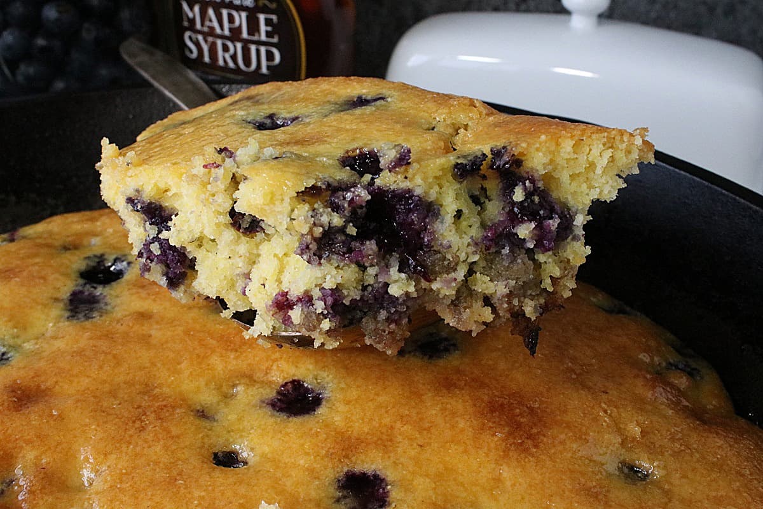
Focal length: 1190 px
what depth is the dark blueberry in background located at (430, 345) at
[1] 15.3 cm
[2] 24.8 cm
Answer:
2
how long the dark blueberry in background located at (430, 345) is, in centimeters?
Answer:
1.2 cm
